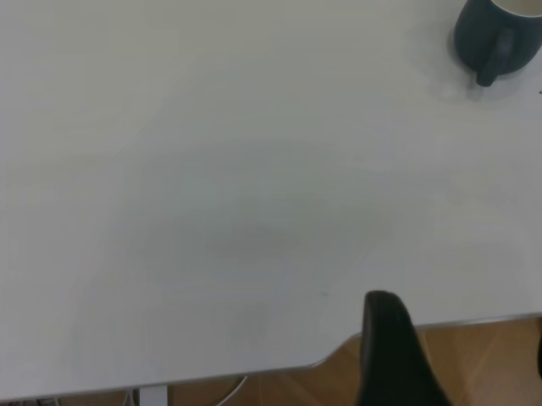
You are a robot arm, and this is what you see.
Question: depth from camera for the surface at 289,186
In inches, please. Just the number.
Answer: 18.9

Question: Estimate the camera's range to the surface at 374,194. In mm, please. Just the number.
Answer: 481

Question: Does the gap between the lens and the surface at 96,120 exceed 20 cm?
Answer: yes

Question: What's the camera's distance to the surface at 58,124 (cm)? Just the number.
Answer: 49.0

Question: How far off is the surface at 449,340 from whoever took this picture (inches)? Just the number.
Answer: 53.8

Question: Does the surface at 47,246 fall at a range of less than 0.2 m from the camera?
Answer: no

